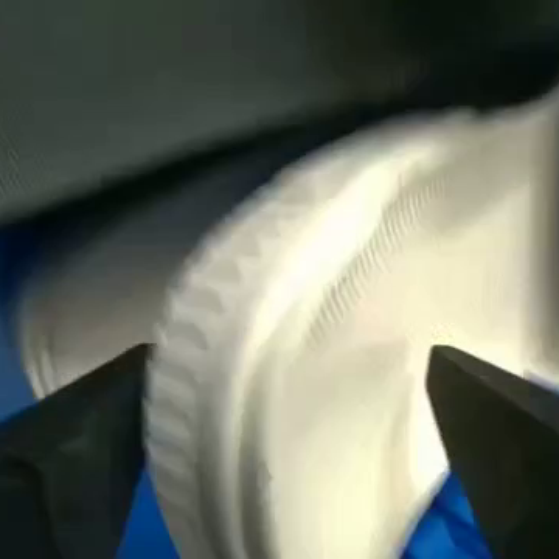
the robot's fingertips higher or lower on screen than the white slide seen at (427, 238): lower
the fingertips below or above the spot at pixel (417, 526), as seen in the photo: above
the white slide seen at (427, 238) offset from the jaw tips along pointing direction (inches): 0.9
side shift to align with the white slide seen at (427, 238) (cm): right: 3.1
